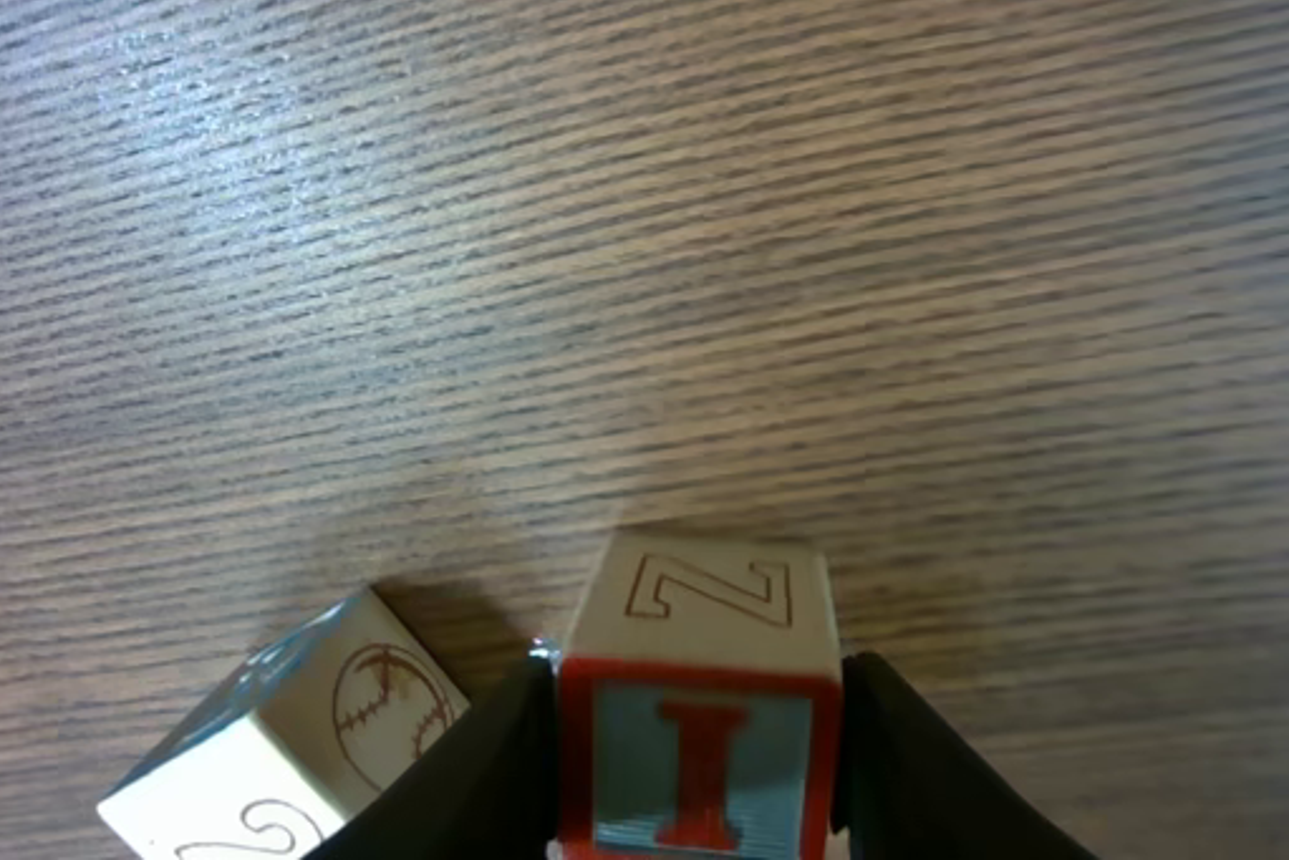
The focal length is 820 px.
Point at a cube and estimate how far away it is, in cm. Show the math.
Pixel: (699, 684)
Edges: (561, 696), (841, 696)
Apparent span = 841 - 561 = 280 px
Actual span ≈ 2.8 cm
Depth = focal length * actual span / apparent span = 820 * 2.8 / 280 = 8.2 cm
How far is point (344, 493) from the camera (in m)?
0.117
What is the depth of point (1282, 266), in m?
0.096
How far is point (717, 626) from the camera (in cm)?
8.9
